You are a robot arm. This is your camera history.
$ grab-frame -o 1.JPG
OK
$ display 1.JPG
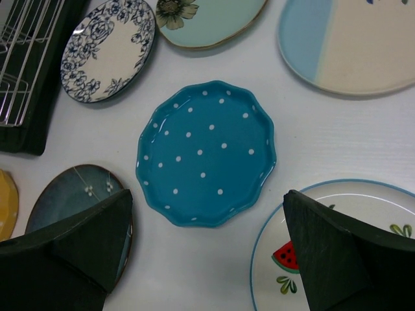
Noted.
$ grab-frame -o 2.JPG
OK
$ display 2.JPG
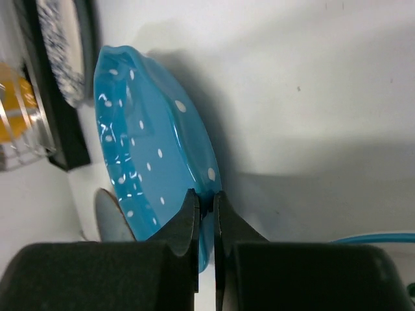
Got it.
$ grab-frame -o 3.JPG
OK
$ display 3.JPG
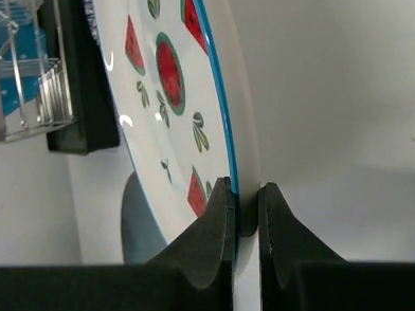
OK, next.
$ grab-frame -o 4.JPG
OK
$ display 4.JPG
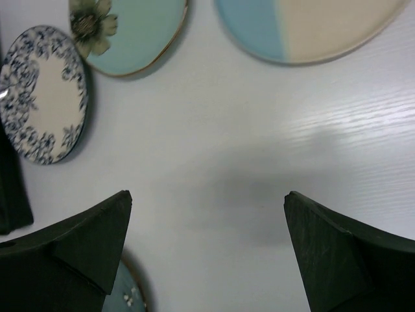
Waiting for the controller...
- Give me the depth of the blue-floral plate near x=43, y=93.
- 0.421 meters
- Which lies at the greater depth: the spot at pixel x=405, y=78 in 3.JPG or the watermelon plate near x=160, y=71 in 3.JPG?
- the watermelon plate near x=160, y=71 in 3.JPG
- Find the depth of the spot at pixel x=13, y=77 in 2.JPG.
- 0.561 meters
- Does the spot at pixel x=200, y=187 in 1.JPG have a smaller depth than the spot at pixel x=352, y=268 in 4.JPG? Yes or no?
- no
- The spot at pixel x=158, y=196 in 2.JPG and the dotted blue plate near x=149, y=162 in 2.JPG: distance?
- 0.034 meters
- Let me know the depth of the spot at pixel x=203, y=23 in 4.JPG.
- 0.311 meters
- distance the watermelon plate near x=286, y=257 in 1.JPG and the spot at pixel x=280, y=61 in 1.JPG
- 0.251 meters
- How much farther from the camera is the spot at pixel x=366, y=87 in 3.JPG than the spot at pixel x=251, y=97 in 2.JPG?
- 0.050 meters
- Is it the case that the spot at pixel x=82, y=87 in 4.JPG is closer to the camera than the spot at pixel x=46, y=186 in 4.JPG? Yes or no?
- yes
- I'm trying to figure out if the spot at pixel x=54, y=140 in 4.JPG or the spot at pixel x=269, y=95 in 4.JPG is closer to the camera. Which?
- the spot at pixel x=269, y=95 in 4.JPG
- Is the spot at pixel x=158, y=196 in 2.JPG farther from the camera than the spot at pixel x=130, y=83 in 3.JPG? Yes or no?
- no
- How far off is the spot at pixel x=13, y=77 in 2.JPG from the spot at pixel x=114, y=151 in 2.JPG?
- 0.477 meters
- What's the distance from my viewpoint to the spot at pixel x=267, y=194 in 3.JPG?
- 0.126 meters
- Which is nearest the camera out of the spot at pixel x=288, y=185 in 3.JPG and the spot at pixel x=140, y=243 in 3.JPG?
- the spot at pixel x=288, y=185 in 3.JPG
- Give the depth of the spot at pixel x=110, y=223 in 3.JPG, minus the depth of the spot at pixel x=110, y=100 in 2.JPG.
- 0.402 meters
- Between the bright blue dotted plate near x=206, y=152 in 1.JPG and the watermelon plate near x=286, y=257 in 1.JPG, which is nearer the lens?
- the watermelon plate
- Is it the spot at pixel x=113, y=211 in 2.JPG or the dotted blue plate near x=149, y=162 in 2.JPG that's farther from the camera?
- the spot at pixel x=113, y=211 in 2.JPG
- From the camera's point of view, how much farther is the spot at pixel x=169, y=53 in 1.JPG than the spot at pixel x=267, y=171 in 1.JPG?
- 0.128 meters
